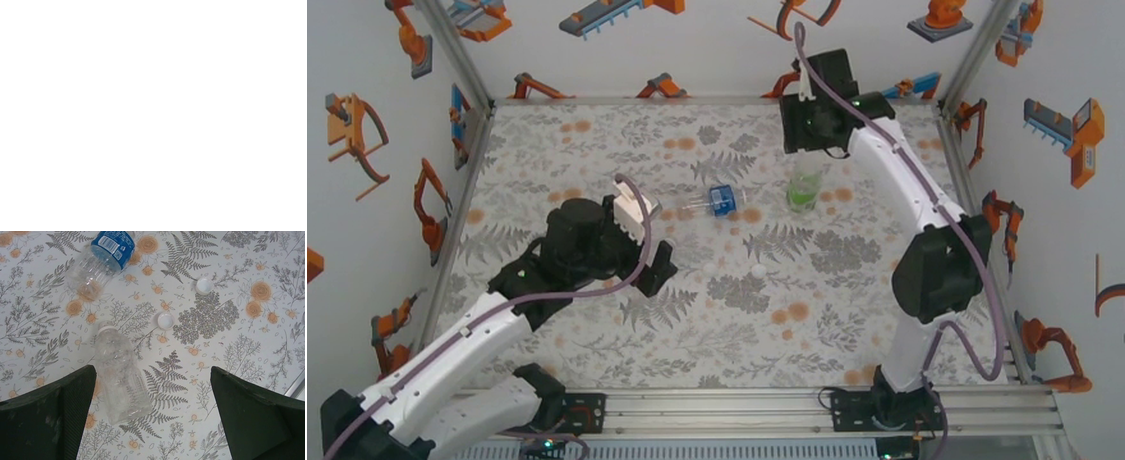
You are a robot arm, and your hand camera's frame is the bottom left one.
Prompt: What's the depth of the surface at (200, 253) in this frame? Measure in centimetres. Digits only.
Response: 36.6

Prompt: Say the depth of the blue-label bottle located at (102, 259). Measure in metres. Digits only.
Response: 0.334

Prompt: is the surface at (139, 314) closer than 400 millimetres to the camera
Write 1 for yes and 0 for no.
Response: 1

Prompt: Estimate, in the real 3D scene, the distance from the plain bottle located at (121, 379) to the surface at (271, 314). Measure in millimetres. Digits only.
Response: 302

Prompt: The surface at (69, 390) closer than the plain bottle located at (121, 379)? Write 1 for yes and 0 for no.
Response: 1

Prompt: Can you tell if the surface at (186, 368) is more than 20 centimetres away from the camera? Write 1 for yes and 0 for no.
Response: 1

